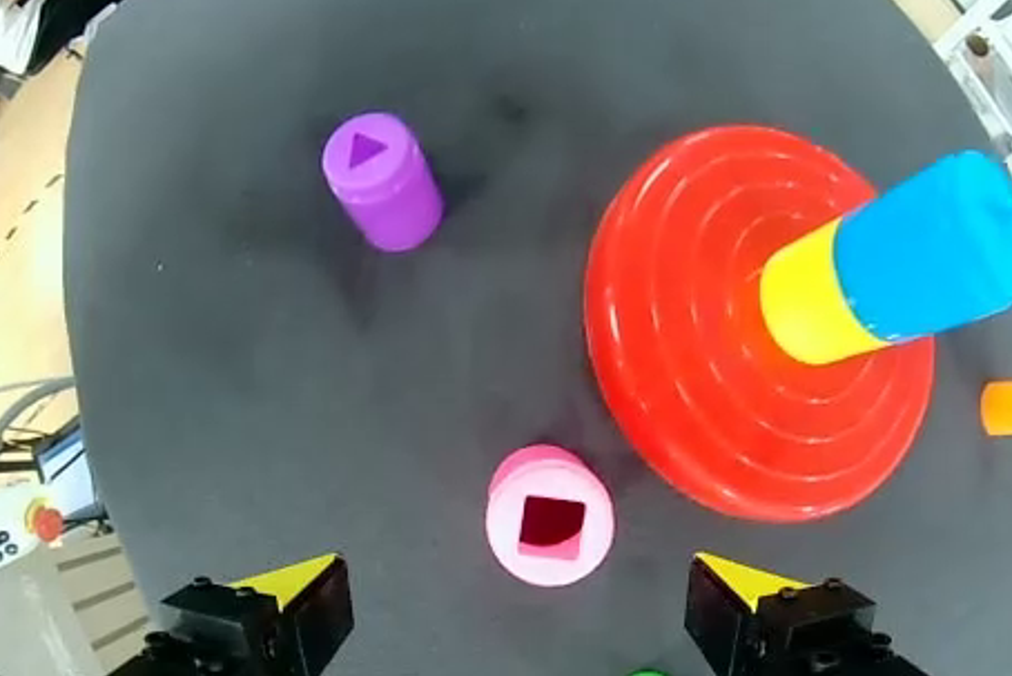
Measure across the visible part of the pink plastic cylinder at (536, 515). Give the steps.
Physical size: about 3.4 cm
Edge pixels: (487, 515), (614, 515)
Size in the image = 614 - 487 = 127 px
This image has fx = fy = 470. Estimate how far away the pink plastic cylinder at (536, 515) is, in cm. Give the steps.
Distance from the camera = focal length * physical size / size in the image = 470 * 3.4 / 127 = 12.6 cm
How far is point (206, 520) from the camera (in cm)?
17.1
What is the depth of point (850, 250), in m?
0.105
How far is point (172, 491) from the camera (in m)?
0.170
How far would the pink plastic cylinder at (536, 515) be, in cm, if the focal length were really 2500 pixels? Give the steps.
Distance from the camera = focal length * physical size / size in the image = 2500 * 3.4 / 127 = 66.9 cm
